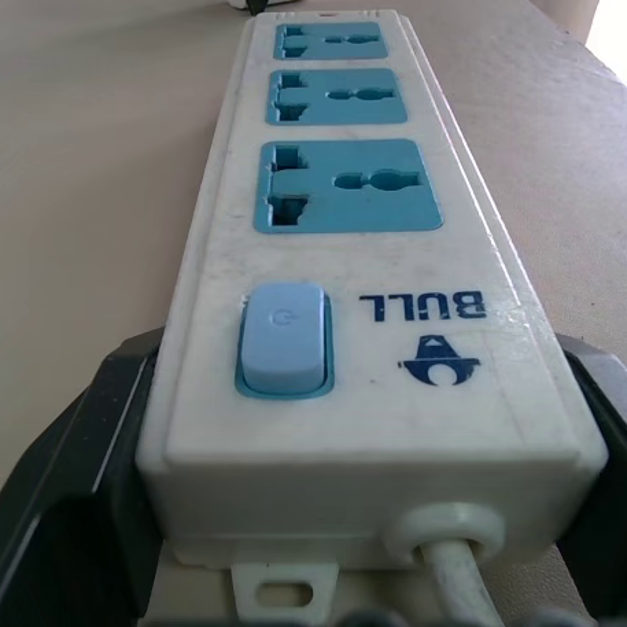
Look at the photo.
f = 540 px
true width of the pale blue switch located at <284, 318> - 1 cm
